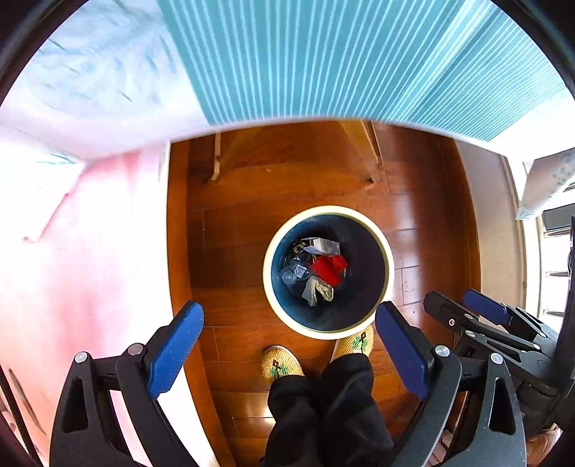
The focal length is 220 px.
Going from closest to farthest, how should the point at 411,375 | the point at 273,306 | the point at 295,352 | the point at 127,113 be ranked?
the point at 411,375 < the point at 127,113 < the point at 273,306 < the point at 295,352

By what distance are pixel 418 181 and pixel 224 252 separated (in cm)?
68.3

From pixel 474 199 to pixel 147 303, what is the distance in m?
0.931

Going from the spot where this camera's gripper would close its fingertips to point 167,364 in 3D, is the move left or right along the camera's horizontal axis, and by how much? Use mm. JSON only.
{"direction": "left", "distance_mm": 47}

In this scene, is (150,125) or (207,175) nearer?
(150,125)

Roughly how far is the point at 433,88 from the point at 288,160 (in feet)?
1.935

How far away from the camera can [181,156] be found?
1.514 feet

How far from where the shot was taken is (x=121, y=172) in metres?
0.210

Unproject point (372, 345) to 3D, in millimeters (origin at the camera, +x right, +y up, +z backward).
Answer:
(265, -316, -594)

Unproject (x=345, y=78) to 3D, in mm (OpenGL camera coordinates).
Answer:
(30, 83, -86)

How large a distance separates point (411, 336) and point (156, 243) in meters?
0.354

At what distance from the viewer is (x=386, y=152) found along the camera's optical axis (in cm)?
65.5

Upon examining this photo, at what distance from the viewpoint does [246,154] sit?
0.640 metres

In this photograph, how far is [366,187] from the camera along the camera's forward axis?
0.643 metres

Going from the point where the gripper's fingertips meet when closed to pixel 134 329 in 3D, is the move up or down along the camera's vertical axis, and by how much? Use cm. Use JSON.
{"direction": "down", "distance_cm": 7.6}

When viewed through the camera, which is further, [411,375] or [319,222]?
[319,222]

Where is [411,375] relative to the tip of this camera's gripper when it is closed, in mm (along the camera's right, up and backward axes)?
(48, -16, 67)

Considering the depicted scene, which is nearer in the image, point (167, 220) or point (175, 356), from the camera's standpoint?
point (175, 356)

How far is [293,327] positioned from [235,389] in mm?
436

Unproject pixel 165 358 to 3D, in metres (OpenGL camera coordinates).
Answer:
(-0.047, -0.045, -0.068)

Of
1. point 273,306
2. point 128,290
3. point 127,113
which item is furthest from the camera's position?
point 273,306

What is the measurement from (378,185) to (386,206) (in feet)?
0.235

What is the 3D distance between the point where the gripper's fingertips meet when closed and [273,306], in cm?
25.1

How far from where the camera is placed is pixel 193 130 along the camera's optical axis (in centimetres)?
12.1

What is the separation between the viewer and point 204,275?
24.19 inches

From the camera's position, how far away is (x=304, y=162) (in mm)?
643

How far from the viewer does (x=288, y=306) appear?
17.01 inches
